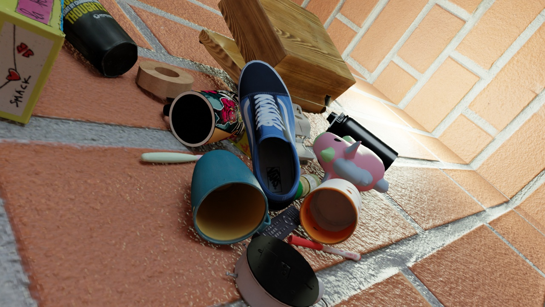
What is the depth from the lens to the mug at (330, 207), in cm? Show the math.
Opposite edges: (330, 179), (330, 245)
Actual size parallel to the image plane ~ 10.0 cm
Apparent size = 245 - 179 = 66 px
Focal length ~ 390 px
Distance from the camera = focal length * actual size / apparent size = 390 * 10.0 / 66 = 59.1 cm
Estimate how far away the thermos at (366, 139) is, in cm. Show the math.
Opposite edges: (327, 117), (394, 161)
Actual size parallel to the image plane ~ 20.8 cm
Apparent size = sqrt((394 - 327)**2 + (161 - 117)**2) = 80 px
Distance from the camera = focal length * actual size / apparent size = 390 * 20.8 / 80 = 101.4 cm
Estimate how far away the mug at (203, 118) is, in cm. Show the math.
Opposite edges: (164, 114), (241, 114)
Actual size parallel to the image plane ~ 12.2 cm
Apparent size = 241 - 164 = 77 px
Distance from the camera = focal length * actual size / apparent size = 390 * 12.2 / 77 = 61.8 cm
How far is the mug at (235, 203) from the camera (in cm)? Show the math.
Opposite edges: (227, 150), (227, 244)
Actual size parallel to the image plane ~ 11.5 cm
Apparent size = 244 - 150 = 94 px
Distance from the camera = focal length * actual size / apparent size = 390 * 11.5 / 94 = 47.7 cm
